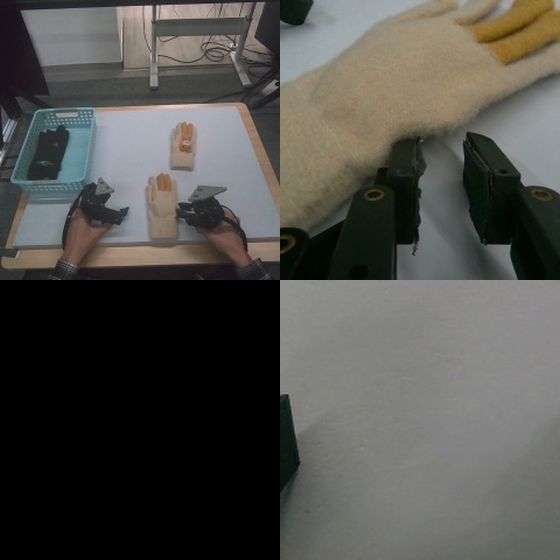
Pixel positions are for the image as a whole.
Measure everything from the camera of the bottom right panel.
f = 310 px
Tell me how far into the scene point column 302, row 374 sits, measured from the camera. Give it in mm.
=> 111 millimeters.
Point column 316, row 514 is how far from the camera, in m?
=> 0.092 meters.
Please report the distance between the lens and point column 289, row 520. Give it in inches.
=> 3.6 inches.
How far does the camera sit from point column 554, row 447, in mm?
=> 99 millimeters.
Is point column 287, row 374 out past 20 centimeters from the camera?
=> No.
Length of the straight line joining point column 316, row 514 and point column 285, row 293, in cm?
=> 8.9 centimeters.
